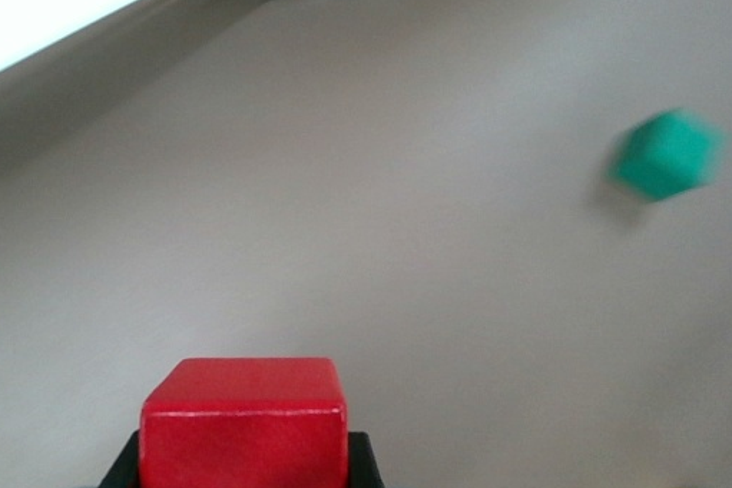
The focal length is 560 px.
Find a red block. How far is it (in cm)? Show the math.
Pixel: (242, 437)
Opposite edges: (139, 473), (347, 473)
Apparent size = 347 - 139 = 208 px
Actual size: about 4.8 cm
Distance = focal length * actual size / apparent size = 560 * 4.8 / 208 = 12.9 cm
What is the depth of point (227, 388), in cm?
14.0
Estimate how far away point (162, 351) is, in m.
0.377
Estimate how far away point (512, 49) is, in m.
0.479
